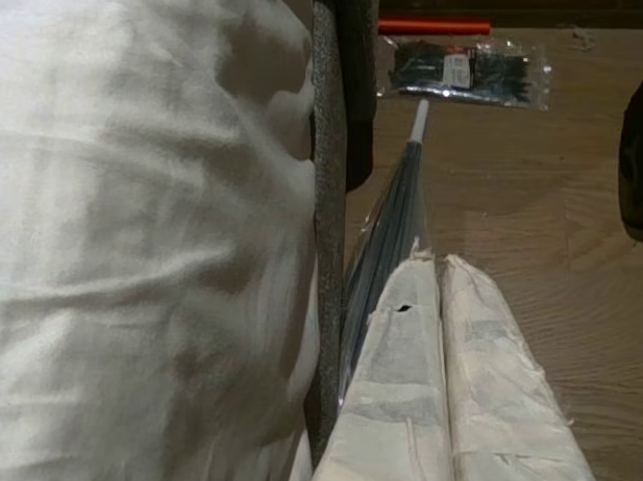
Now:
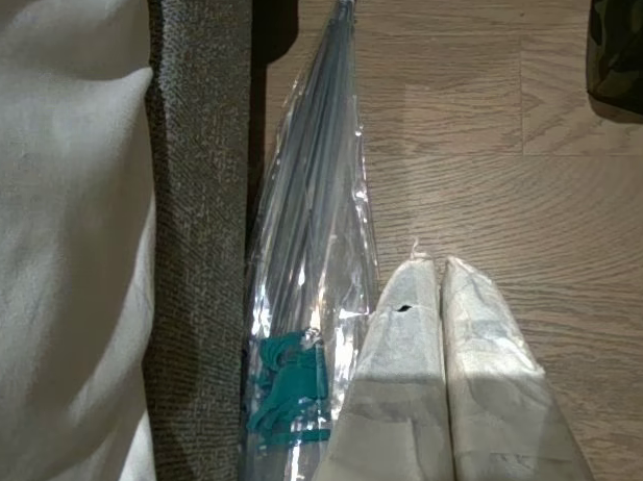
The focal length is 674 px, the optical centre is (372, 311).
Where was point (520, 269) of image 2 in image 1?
[574, 367]
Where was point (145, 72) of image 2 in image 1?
[311, 162]
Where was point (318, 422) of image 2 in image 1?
out of view
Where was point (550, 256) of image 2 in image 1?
[599, 356]
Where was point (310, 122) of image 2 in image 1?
[385, 237]
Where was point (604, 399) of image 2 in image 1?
out of view
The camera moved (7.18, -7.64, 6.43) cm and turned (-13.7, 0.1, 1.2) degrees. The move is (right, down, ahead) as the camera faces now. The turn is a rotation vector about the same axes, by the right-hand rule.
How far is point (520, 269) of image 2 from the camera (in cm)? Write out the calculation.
Same point in image 1: (574, 367)
Lens distortion: small
Corrected for the turn = (574, 367) rotated by (13.7, -0.1, -1.2) degrees = (574, 201)
Shift in y = 201 - 269 = -68 px
Pixels from centre = 201 - 311 = -110 px
Depth = (focal length * move down - pixels from centre * move ahead) / shift = (674 * (-7.64) - (-110) * 6.43) / (-68) = (-5149.36 - (-707.3)) / (-68) = -4442.06 / (-68) = 65.3 cm
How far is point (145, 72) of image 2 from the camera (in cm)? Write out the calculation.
Same point in image 1: (311, 162)
Lens distortion: small
Corrected for the turn = (311, 162) rotated by (13.7, -0.1, -1.2) degrees = (299, -19)
Shift in x = 299 - 145 = 154 px
Pixels from centre = 299 - 372 = -73 px
Depth = (focal length * move right - pixels from centre * move ahead) / shift = (674 * 7.18 - (-73) * 6.43) / 154 = (4839.32 - (-469.39)) / 154 = 5308.71 / 154 = 34.5 cm
